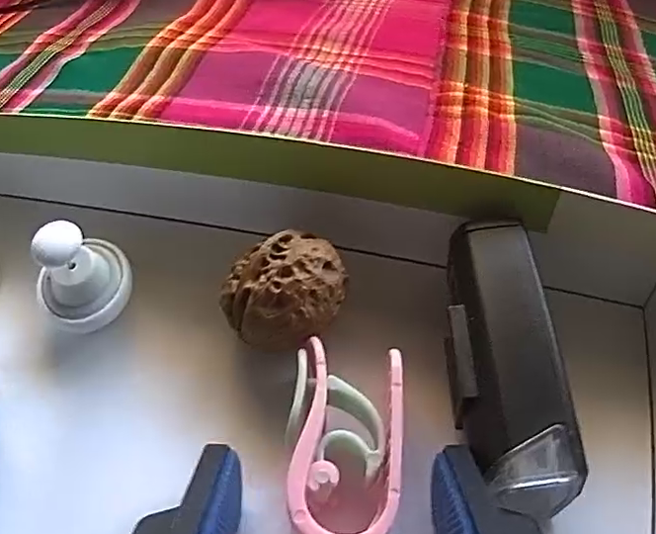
Is the camera more than 66 mm away from the walnut at column 285, row 289? Answer yes or no.
yes
What's the camera depth reading for the pink-and-mint clip at column 347, row 467? Tell me briefly.
Close to 113 mm.
Depth to pixel column 471, row 463, please. Tell me briefly.
Looks like 106 mm.
In terms of distance to the camera, which is greater: pixel column 490, row 259 or pixel column 80, row 0? Answer in a sentence.
The farther one is pixel column 80, row 0.
